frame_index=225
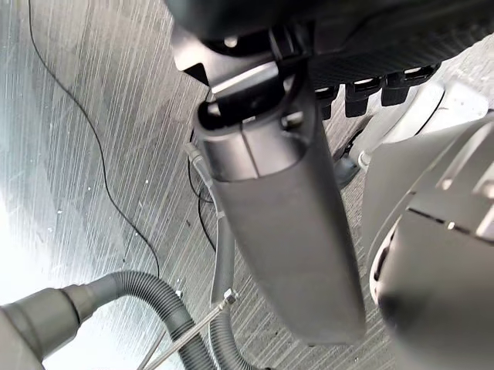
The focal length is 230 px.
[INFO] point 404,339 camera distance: 64 millimeters
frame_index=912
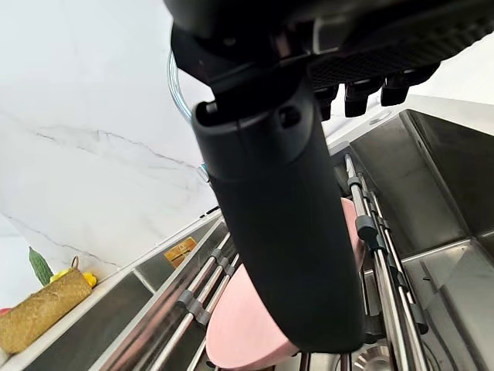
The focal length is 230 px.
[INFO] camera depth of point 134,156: 535 millimeters
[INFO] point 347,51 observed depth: 51 millimeters
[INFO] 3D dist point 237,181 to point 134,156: 558 millimeters
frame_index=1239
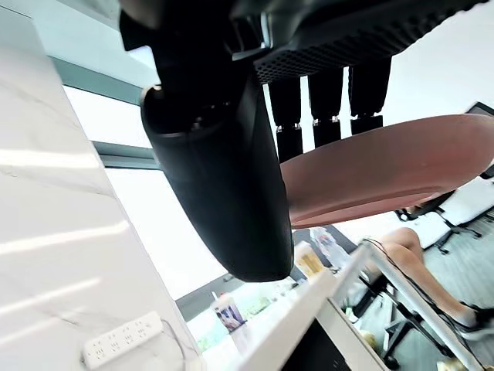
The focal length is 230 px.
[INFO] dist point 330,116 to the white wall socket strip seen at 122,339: 787 millimeters
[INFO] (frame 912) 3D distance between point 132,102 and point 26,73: 235 millimeters
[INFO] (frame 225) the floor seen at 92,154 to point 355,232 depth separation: 236 millimeters
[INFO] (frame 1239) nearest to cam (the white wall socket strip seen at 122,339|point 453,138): point 453,138
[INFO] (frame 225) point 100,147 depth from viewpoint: 864 millimeters
